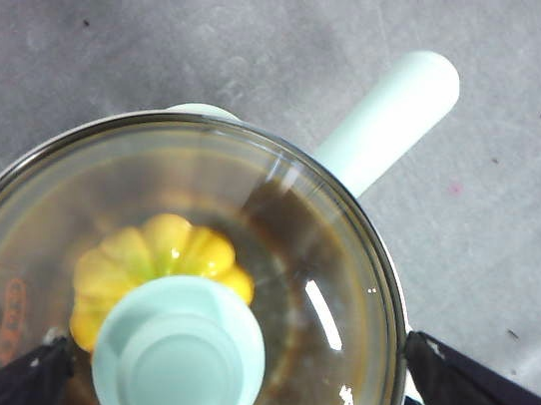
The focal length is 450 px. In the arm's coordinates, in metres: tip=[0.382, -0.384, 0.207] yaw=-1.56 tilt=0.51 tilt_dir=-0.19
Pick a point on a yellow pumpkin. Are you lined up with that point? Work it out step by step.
Yellow pumpkin: at (163, 254)
Spot straight below the gripper: (244, 348)
Error right in the picture ~ -0.024 m
Error up in the picture ~ 0.028 m
Picture right, in the arm's axes = (cos(yaw), sin(yaw)) = (cos(-1.56), sin(-1.56)) = (0.011, -1.000)
Picture up, in the arm's axes = (-sin(yaw), cos(yaw)) = (1.000, 0.011)
Move = error right * picture right + error up * picture up = -0.024 * (0.011, -1.000) + 0.028 * (1.000, 0.011) = (0.028, 0.024) m
New position = tip + move = (0.382, -0.384) + (0.028, 0.024) = (0.410, -0.360) m
Distance to move = sqrt(0.028**2 + 0.024**2) = 0.037 m
Lined up (within 0.02 m)? 0.037 >= 0.02, so no
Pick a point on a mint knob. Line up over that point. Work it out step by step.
Mint knob: at (178, 359)
Spot straight below the gripper: (244, 348)
Error right in the picture ~ -0.018 m
Error up in the picture ~ -0.001 m
Picture right, in the arm's axes = (cos(yaw), sin(yaw)) = (cos(-1.56), sin(-1.56)) = (0.011, -1.000)
Picture up, in the arm's axes = (-sin(yaw), cos(yaw)) = (1.000, 0.011)
Move = error right * picture right + error up * picture up = -0.018 * (0.011, -1.000) + (-0.001) * (1.000, 0.011) = (-0.001, 0.018) m
New position = tip + move = (0.382, -0.384) + (-0.001, 0.018) = (0.381, -0.366) m
Distance to move = sqrt((-0.001)**2 + 0.018**2) = 0.018 m
Already lined up (within 0.02 m)? 0.018 < 0.02, so yes
